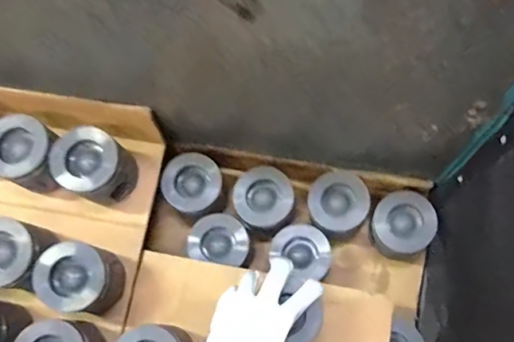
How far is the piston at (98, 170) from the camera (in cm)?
63.5
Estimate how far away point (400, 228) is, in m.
0.64
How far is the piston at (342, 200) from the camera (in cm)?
69.7
